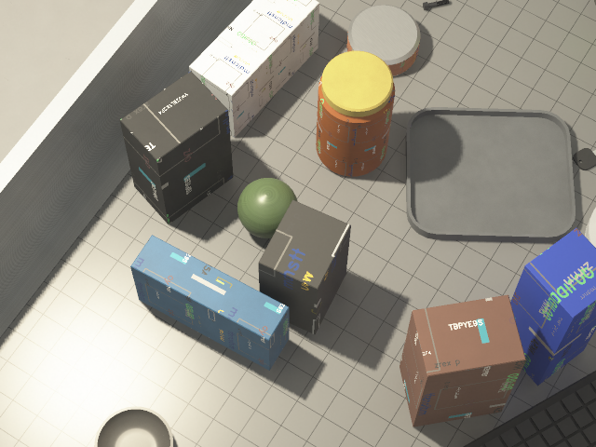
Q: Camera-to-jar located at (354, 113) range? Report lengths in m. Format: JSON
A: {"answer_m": 1.38}
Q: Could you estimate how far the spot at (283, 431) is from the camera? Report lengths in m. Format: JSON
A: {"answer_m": 1.37}
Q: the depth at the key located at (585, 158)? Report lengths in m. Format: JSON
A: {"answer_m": 1.52}
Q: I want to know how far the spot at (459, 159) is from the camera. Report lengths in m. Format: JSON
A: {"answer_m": 1.51}
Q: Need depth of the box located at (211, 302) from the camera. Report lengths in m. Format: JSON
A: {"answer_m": 1.34}
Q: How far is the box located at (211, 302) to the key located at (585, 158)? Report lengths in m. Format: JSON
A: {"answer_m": 0.48}
